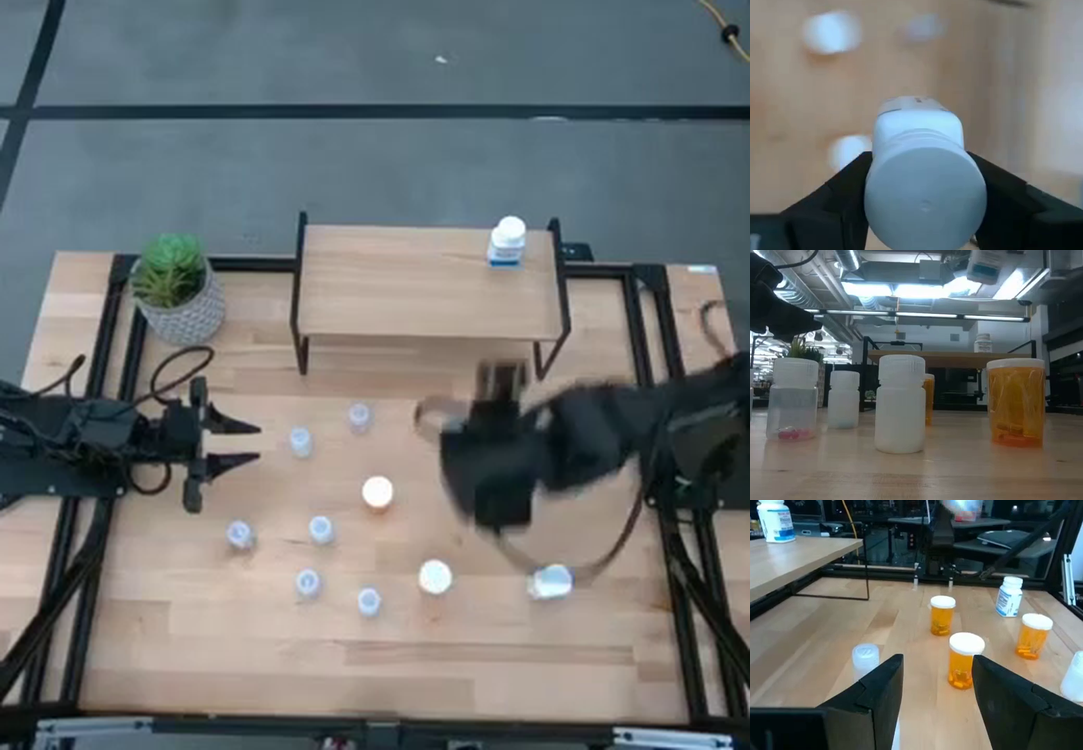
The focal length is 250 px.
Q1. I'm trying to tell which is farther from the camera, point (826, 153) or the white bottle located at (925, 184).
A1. point (826, 153)

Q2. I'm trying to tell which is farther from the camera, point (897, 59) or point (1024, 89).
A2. point (1024, 89)

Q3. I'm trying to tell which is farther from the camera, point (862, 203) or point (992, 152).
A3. point (992, 152)

